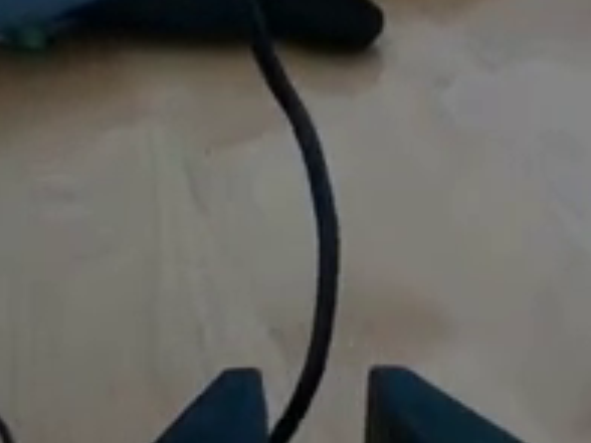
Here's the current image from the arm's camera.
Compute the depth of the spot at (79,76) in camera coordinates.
~34.8 centimeters
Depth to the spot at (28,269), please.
~27.1 centimeters
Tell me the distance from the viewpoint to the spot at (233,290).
~26.0 centimeters
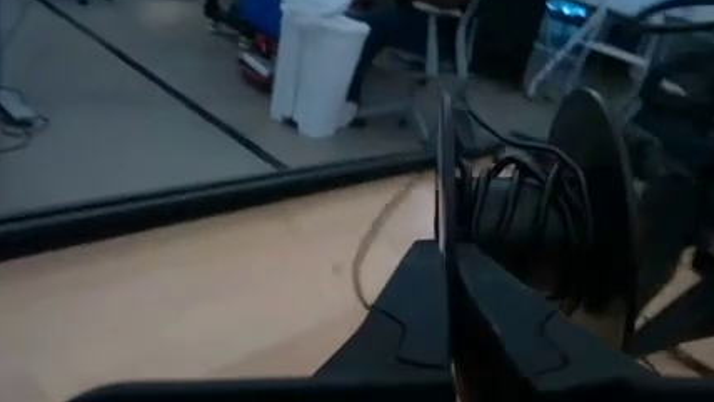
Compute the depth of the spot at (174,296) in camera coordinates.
~31.6 centimeters
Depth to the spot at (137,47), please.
~338.9 centimeters
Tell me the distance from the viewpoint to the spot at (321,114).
~279.1 centimeters
